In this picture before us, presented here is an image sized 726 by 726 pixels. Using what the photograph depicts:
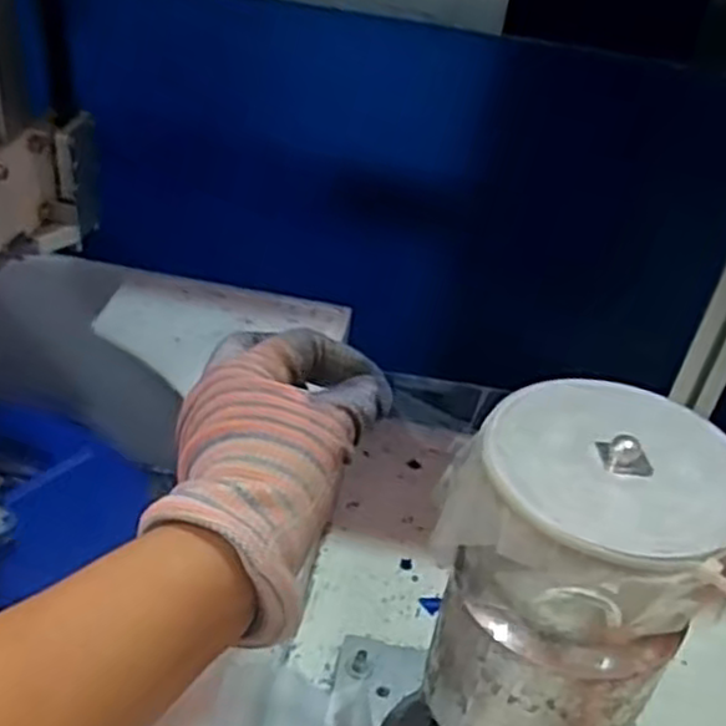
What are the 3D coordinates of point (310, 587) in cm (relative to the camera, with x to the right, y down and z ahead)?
(-4.1, 17.5, 64.4)

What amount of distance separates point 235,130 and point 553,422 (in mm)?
466

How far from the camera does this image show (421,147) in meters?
0.768

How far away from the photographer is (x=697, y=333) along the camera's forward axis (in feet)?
2.359

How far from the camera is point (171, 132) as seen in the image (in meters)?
0.714

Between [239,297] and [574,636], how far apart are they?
361 millimetres

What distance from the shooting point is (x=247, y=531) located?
0.297 meters

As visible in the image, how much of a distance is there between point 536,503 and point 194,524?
0.409 ft

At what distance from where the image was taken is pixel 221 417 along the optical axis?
34.2 centimetres

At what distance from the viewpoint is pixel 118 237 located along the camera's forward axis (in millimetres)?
699

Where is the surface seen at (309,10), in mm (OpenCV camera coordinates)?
(-43, -264, 736)

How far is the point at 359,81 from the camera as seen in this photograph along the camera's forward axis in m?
0.753

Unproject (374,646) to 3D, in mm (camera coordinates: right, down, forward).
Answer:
(8, 205, 589)

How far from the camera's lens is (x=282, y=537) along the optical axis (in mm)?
310

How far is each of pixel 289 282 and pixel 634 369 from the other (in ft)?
0.987

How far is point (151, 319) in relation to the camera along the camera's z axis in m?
0.578

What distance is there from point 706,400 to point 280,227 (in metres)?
0.391

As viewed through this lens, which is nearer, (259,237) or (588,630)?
(588,630)

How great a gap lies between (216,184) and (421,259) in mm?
184
